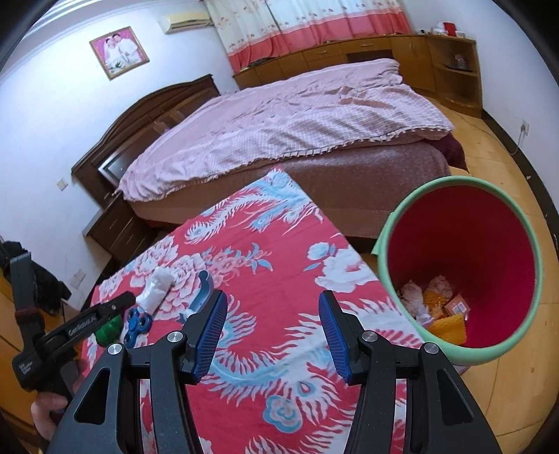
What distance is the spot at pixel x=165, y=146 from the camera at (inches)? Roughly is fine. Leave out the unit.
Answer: 56
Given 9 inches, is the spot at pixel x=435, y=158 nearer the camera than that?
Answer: No
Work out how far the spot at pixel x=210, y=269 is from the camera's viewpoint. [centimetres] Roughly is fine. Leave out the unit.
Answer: 29
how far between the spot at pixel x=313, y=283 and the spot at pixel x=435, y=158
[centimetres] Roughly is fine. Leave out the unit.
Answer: 51
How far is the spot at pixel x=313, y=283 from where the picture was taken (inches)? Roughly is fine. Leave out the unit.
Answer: 8
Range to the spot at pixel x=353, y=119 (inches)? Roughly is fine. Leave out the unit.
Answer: 20
